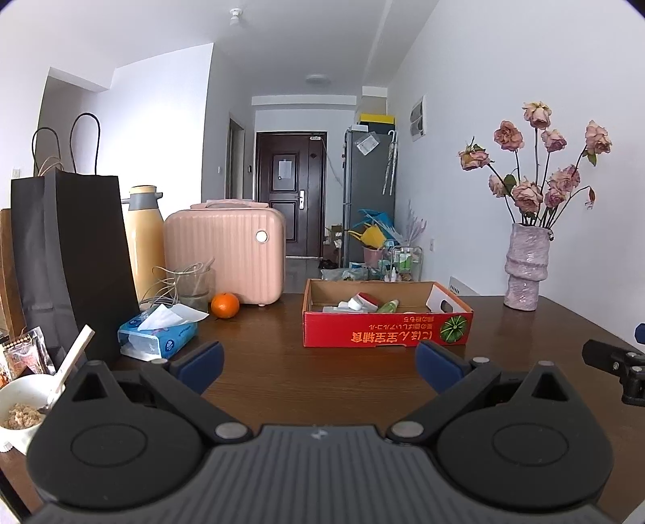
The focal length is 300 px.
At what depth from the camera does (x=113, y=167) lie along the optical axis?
2600 mm

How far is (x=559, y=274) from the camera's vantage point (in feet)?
2.53

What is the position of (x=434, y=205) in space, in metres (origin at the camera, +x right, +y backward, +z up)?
(0.817, -2.026, 0.451)

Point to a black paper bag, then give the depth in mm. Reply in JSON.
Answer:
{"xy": [73, 258], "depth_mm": 321}

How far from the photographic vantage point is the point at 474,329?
606 millimetres

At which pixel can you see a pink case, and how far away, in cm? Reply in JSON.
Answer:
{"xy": [228, 252], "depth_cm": 68.3}

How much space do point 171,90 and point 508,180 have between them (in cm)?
315.9

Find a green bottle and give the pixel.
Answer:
[388,307]

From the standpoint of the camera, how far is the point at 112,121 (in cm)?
247.9

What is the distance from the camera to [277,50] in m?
2.65

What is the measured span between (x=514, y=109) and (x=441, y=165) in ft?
3.01

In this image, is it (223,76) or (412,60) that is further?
(223,76)

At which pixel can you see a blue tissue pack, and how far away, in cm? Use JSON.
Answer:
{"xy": [158, 337], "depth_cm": 42.7}

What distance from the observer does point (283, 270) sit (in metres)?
0.72

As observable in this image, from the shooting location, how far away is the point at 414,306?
750 mm

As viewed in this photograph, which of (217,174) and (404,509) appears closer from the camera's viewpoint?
(404,509)

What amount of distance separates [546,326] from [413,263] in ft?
5.34

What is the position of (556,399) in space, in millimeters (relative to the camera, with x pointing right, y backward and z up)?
(74, -66, -41)

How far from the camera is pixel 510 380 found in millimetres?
79

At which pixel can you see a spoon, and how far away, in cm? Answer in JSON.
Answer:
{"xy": [73, 357], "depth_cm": 25.0}

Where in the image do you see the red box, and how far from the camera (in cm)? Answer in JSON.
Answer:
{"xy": [387, 333], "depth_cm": 52.7}

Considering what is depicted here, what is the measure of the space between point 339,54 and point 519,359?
339.5 centimetres
